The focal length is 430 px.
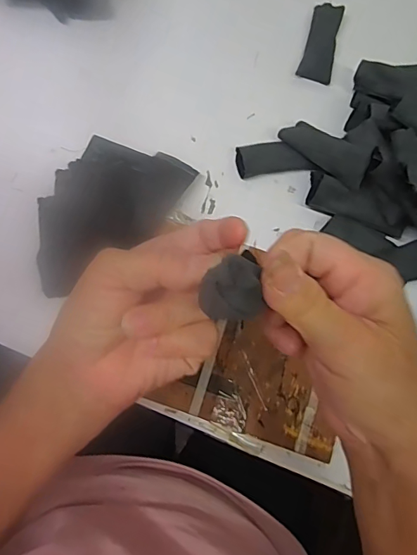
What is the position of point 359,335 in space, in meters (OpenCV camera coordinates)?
(0.062, 0.024, 0.190)

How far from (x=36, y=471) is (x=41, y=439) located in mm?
26

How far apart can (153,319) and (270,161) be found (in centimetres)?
32.5

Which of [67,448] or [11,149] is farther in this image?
[11,149]

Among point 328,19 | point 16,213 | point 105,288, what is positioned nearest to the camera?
point 105,288

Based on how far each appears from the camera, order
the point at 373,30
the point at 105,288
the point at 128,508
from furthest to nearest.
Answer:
the point at 373,30 > the point at 128,508 > the point at 105,288

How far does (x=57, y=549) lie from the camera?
0.26 m

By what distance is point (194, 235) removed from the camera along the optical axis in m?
0.24

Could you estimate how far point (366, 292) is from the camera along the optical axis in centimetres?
19.9

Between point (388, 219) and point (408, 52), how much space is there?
11.53 inches

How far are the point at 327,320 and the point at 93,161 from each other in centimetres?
36.5

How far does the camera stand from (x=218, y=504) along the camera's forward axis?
426mm

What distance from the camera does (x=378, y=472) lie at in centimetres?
22.1

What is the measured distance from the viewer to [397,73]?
1.562ft

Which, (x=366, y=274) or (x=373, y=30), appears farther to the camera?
(x=373, y=30)

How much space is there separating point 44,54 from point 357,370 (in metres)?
0.50

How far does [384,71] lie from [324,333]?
16.05 inches

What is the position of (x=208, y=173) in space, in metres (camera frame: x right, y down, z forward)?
(-0.001, -0.119, 0.484)

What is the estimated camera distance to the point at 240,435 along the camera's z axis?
16.97 inches

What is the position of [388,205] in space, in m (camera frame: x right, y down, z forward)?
(0.183, -0.075, 0.457)

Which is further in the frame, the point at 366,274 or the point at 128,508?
the point at 128,508

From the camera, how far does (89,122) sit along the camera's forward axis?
1.580 feet

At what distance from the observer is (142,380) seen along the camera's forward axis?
214mm
